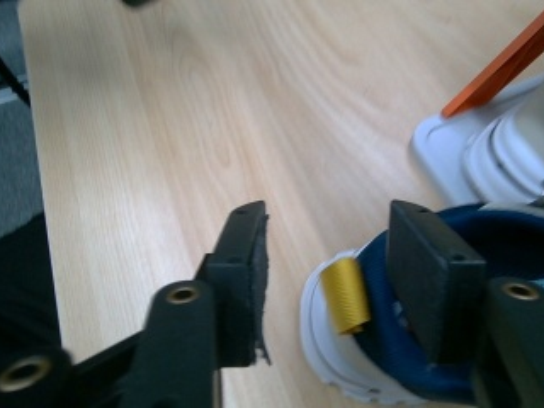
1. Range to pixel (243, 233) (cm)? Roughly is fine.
Approx. 9 centimeters
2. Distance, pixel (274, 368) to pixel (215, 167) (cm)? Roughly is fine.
Approx. 14 centimeters
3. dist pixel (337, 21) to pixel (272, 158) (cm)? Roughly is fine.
Approx. 16 centimeters
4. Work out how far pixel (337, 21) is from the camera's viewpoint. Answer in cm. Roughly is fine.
Approx. 33 centimeters
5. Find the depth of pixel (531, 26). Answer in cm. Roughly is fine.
Approx. 21 centimeters
